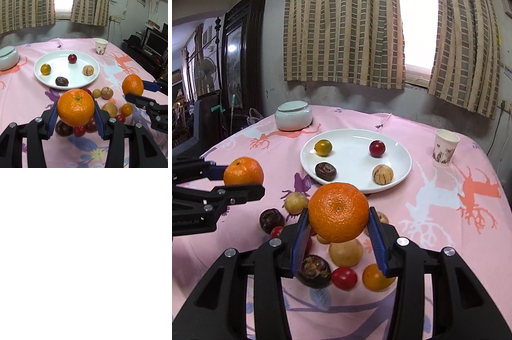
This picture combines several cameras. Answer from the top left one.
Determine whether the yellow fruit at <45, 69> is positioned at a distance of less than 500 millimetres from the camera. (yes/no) Yes.
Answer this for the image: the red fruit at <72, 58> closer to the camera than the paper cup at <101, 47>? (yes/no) Yes.
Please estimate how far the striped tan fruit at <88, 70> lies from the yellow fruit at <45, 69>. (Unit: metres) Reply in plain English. The estimated distance from the yellow fruit at <45, 69> to the striped tan fruit at <88, 70> is 0.152 metres.
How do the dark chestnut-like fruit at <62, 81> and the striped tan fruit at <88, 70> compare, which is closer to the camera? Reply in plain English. From the camera's viewpoint, the closer of the dark chestnut-like fruit at <62, 81> and the striped tan fruit at <88, 70> is the dark chestnut-like fruit.
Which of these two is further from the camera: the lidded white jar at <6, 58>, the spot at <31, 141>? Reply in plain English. Measured from the camera, the farther of the lidded white jar at <6, 58> and the spot at <31, 141> is the lidded white jar at <6, 58>.
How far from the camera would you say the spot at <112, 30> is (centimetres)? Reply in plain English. In camera coordinates, the spot at <112, 30> has a depth of 109.3 centimetres.
